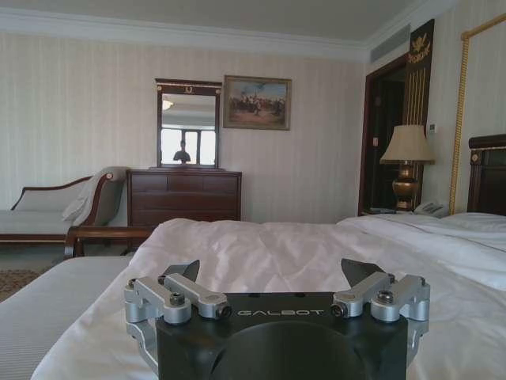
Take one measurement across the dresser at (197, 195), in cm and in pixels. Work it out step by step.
Actual span ≈ 113.0 cm
Edge pixels: (128, 198), (240, 194)
Span in pixels = sqrt((240 - 128)^2 + (198 - 194)^2) = 112 px
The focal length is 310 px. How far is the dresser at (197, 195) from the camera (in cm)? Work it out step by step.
Depth = focal length * actual span / span in pixels = 310 * 113.0 / 112 = 312.8 cm
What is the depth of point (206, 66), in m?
3.582
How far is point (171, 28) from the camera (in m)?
3.469
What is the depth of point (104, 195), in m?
2.923
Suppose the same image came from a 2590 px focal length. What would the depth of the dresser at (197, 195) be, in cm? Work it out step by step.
Depth = focal length * actual span / span in pixels = 2590 * 113.0 / 112 = 2613.1 cm
